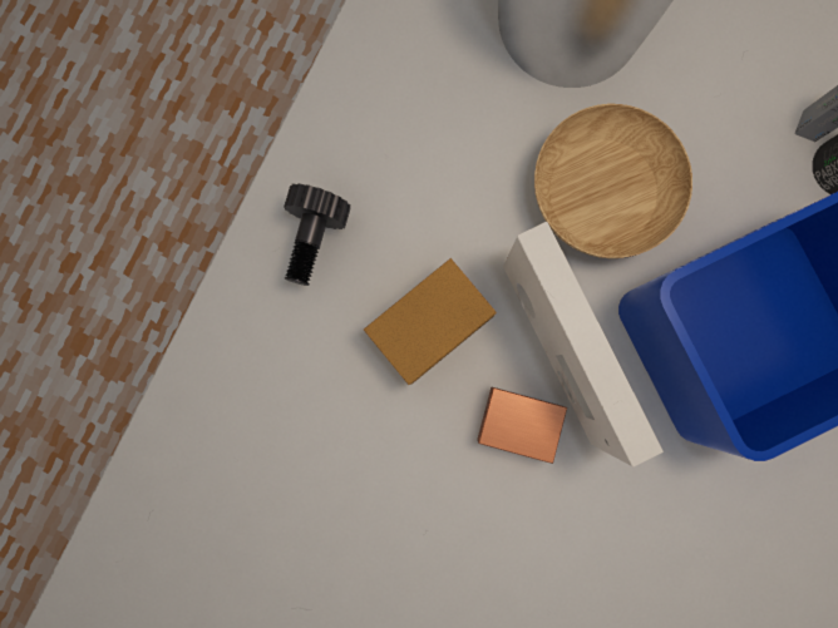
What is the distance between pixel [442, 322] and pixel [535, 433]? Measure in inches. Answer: 4 in
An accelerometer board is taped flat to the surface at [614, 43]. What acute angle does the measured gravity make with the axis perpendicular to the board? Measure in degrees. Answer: 86°
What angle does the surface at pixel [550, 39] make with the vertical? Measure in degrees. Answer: 4°
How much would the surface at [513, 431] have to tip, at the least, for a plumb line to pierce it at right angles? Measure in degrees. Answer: 0°
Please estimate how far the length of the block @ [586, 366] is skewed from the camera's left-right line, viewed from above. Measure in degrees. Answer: 65°
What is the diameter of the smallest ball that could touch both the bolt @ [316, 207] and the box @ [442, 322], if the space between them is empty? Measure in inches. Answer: 2 in
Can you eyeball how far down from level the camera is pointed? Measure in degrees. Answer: 82°
